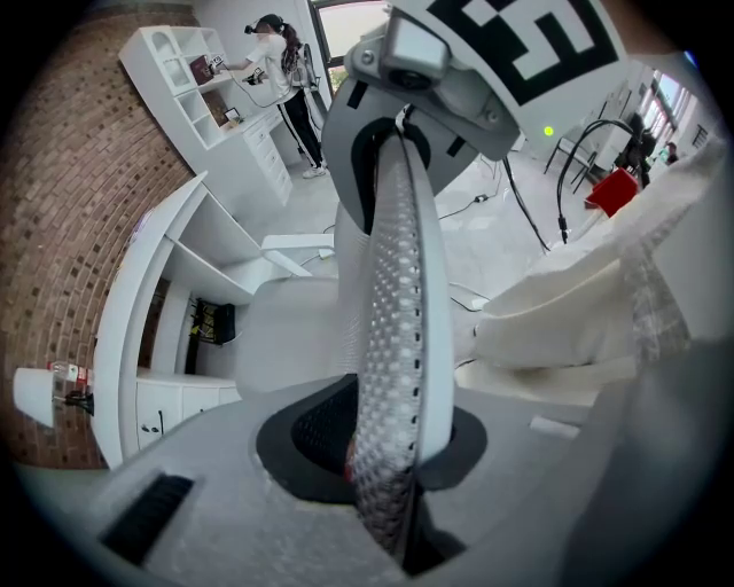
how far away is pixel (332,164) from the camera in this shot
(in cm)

Approx. 10.1 cm.

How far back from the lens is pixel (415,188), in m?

Approx. 0.079 m.

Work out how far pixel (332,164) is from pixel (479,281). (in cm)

Approx. 108.7 cm.

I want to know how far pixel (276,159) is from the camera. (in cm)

Approx. 124.3 cm.

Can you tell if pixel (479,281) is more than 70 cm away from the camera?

Yes.

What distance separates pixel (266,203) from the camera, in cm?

Approx. 135.9 cm.

